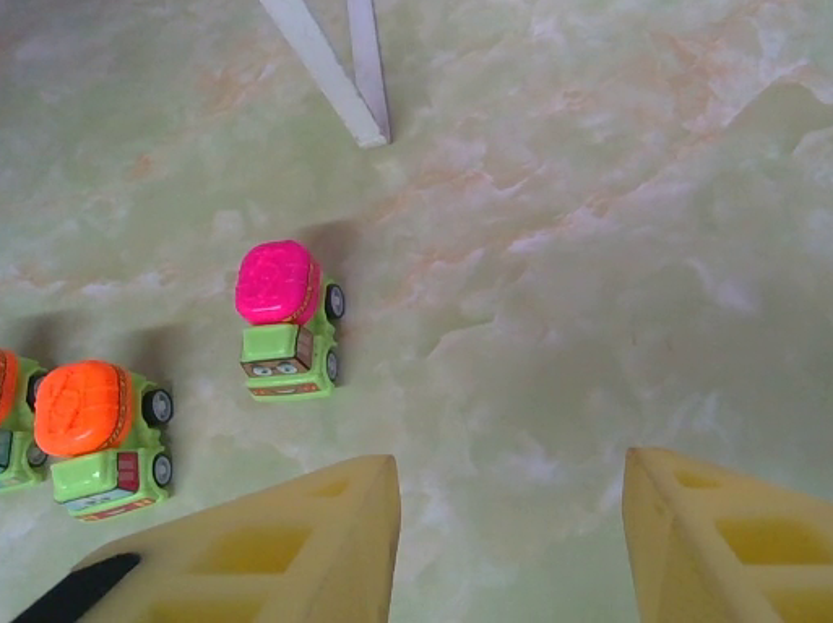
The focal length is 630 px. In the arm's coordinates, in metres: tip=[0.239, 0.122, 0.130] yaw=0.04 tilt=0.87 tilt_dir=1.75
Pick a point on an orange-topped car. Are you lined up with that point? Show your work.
Orange-topped car: at (98, 438)
Where the gripper would land if lowered straight down: (572, 500)
Gap right in the picture ~ -0.146 m
Gap up in the picture ~ 0.020 m
Picture right, in the arm's axes = (cos(yaw), sin(yaw)) = (cos(0.04), sin(0.04)) = (0.999, 0.040)
Picture up, in the arm's axes = (-sin(yaw), cos(yaw)) = (-0.040, 0.999)
Move = gap right * picture right + gap up * picture up = -0.146 * (0.999, 0.040) + 0.020 * (-0.040, 0.999) = (-0.147, 0.014) m
Target = tip + move = (0.239, 0.122) + (-0.147, 0.014) = (0.092, 0.136) m
Distance to move = sqrt((-0.147)**2 + 0.014**2) = 0.148 m
Lined up (within 0.02 m)? 0.148 >= 0.02, so no
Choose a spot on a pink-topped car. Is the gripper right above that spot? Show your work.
Pink-topped car: at (283, 317)
Where the gripper would land if lowered straight down: (572, 500)
Gap right in the picture ~ -0.089 m
Gap up in the picture ~ 0.057 m
Picture right, in the arm's axes = (cos(yaw), sin(yaw)) = (cos(0.04), sin(0.04)) = (0.999, 0.040)
Picture up, in the arm's axes = (-sin(yaw), cos(yaw)) = (-0.040, 0.999)
Move = gap right * picture right + gap up * picture up = -0.089 * (0.999, 0.040) + 0.057 * (-0.040, 0.999) = (-0.091, 0.053) m
Target = tip + move = (0.239, 0.122) + (-0.091, 0.053) = (0.148, 0.175) m
Distance to move = sqrt((-0.091)**2 + 0.053**2) = 0.105 m
Lined up (within 0.02 m)? 0.105 >= 0.02, so no
